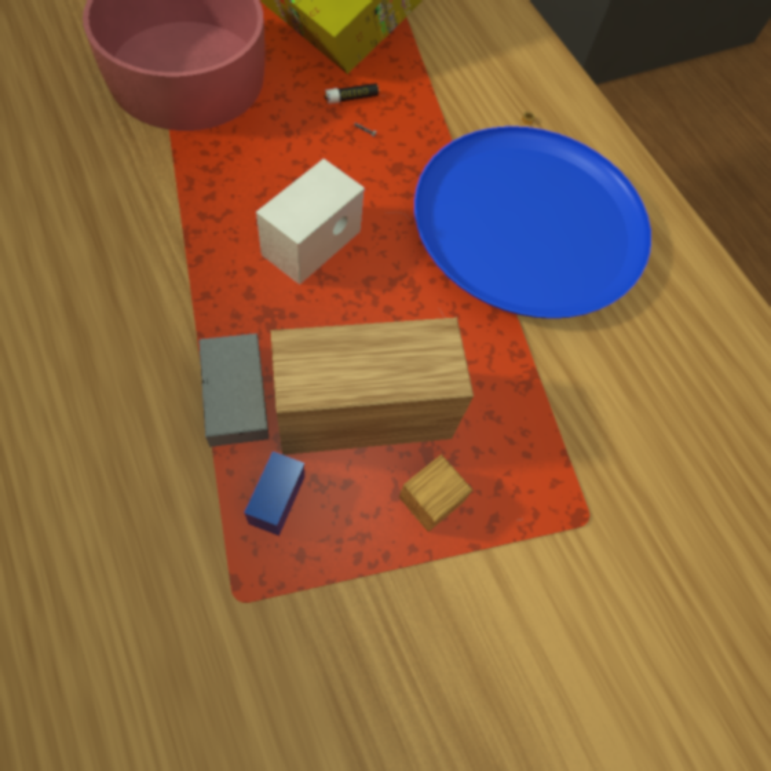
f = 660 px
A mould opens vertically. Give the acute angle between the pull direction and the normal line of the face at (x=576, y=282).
approx. 0°
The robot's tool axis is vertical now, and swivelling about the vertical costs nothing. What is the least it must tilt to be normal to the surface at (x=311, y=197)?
approx. 0°
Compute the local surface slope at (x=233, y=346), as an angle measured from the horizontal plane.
approx. 0°
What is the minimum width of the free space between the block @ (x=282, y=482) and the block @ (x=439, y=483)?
approx. 59 mm
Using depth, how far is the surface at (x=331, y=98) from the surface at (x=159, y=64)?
approx. 144 mm
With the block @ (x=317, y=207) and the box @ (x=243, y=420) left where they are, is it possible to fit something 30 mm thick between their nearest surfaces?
yes
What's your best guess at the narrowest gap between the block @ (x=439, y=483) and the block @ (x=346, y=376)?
approx. 18 mm
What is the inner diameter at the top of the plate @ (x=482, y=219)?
approx. 178 mm
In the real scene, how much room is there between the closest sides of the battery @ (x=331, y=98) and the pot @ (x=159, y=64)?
approx. 51 mm
